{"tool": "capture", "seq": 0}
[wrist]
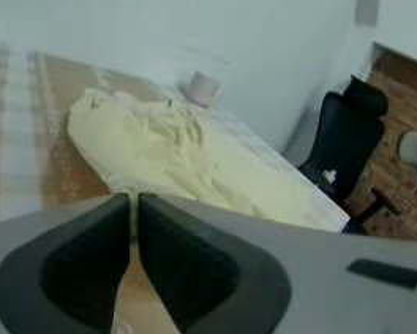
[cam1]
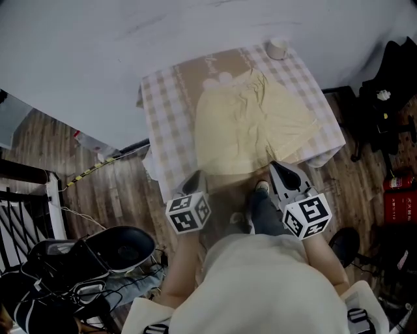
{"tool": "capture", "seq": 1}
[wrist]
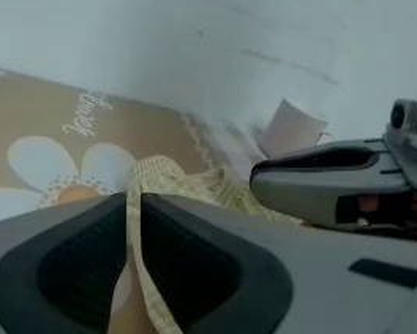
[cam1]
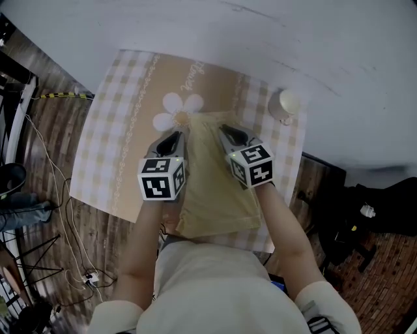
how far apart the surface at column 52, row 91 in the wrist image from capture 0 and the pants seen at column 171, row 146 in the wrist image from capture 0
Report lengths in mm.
243 millimeters.
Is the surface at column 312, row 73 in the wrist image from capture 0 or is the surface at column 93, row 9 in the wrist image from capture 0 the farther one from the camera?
The surface at column 312, row 73 in the wrist image from capture 0.
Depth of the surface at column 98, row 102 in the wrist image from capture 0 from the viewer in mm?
397 millimeters.
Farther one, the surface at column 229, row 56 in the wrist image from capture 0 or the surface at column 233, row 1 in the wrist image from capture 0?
The surface at column 229, row 56 in the wrist image from capture 0.
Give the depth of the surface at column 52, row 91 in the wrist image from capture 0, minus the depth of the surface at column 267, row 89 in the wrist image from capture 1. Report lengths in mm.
-106 millimeters.
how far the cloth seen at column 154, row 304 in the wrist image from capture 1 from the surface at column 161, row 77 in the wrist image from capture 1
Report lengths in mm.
314 millimeters.
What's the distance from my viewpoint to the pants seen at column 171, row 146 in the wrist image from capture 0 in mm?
437 millimeters.
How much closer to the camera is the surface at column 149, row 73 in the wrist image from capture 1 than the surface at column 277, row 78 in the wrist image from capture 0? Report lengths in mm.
785 millimeters.
